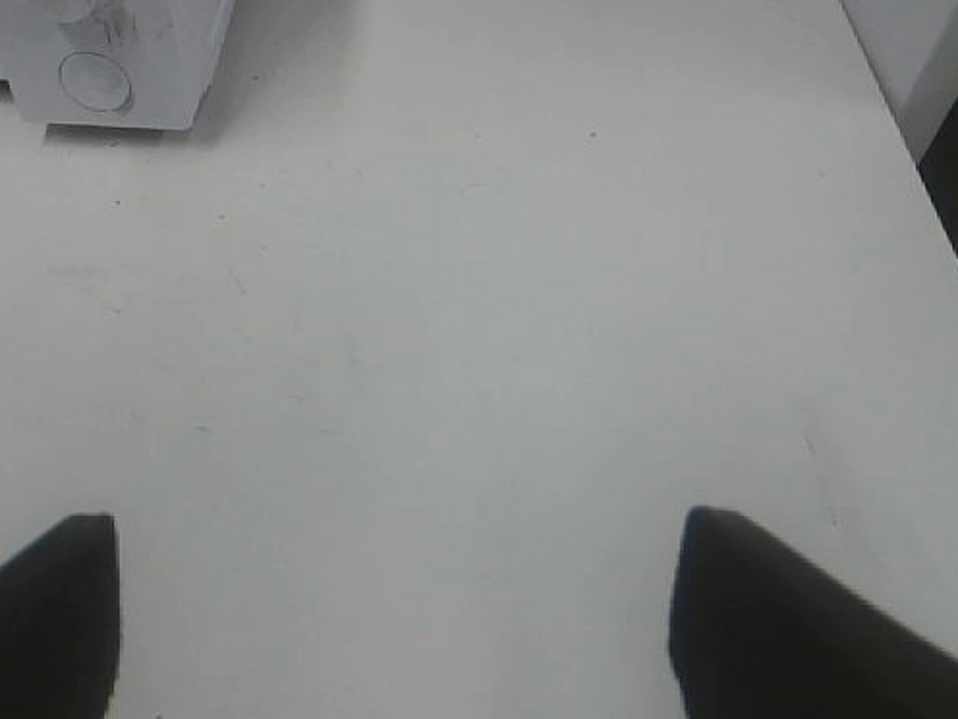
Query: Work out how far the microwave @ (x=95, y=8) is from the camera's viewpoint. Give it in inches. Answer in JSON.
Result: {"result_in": 17.9}
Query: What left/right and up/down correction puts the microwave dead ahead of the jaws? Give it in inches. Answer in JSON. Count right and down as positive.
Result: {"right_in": -5.2, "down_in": -2.0}
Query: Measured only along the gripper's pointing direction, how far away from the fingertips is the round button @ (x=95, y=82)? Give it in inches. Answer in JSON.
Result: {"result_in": 16.2}
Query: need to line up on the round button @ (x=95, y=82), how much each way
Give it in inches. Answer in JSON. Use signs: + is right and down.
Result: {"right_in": -5.7, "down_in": -0.5}
